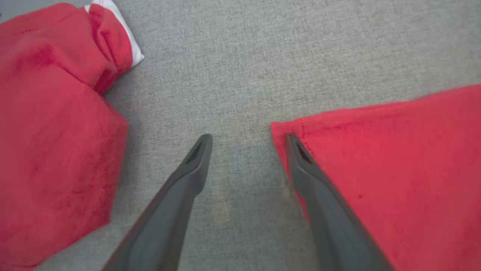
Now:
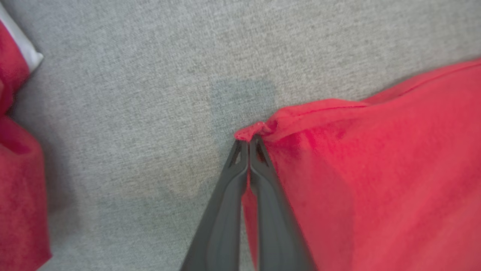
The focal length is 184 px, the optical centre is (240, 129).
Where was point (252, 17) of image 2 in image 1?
[313, 43]
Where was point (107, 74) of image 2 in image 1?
[193, 74]
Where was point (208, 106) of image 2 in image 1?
[271, 104]
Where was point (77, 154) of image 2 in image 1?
[151, 136]
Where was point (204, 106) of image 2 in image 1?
[268, 104]
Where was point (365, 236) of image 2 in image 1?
[417, 244]
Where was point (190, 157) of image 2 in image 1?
[248, 148]
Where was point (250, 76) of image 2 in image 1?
[309, 84]
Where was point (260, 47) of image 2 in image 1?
[319, 64]
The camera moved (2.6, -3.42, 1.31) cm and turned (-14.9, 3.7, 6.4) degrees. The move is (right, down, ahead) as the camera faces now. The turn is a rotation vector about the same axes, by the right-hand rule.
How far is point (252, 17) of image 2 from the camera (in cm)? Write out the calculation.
In image 1: (313, 43)
Lens distortion: small
With the camera's turn undone = (313, 43) rotated by (14.9, -3.7, -6.4) degrees = (297, -31)
Shift in y = -31 - 17 = -48 px
Pixels from centre = -31 - 129 = -160 px
Depth = (focal length * move down - pixels from centre * move ahead) / shift = (184 * (-3.42) - (-160) * 1.31) / (-48) = (-629.28 - (-209.6)) / (-48) = -419.68 / (-48) = 8.7 cm
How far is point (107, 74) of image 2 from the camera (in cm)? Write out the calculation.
In image 1: (193, 74)
Lens distortion: small
With the camera's turn undone = (193, 74) rotated by (14.9, -3.7, -6.4) degrees = (164, 22)
Shift in x = 164 - 107 = 57 px
Pixels from centre = 164 - 240 = -76 px
Depth = (focal length * move right - pixels from centre * move ahead) / shift = (184 * 2.6 - (-76) * 1.31) / 57 = (478.4 - (-99.56)) / 57 = 577.96 / 57 = 10.1 cm
